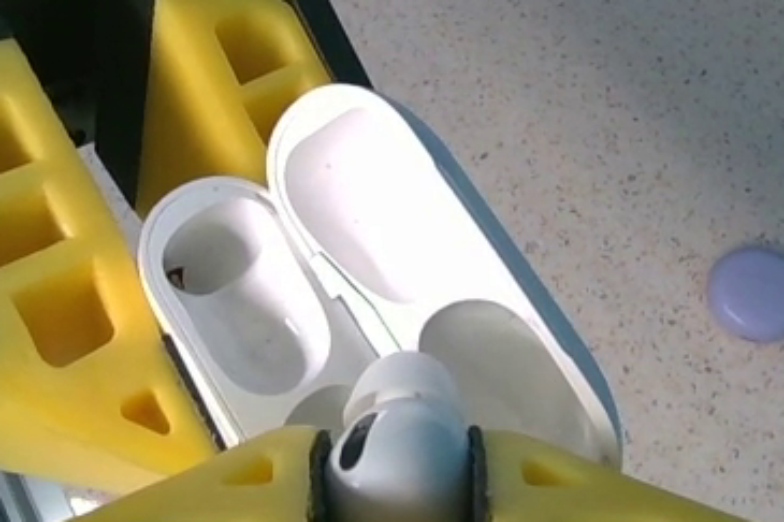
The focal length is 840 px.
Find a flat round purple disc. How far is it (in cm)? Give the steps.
Position in the image: (761, 291)
Opposite edges: (760, 243), (760, 342)
Span in pixels = 342 - 243 = 99 px
Real span: about 5.1 cm
Distance from the camera = focal length * real span / span in pixels = 840 * 5.1 / 99 = 43.3 cm
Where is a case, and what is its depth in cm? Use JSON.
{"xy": [237, 295], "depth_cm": 11.0}
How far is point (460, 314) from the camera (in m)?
0.103
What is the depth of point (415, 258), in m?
0.104
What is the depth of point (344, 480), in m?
0.078
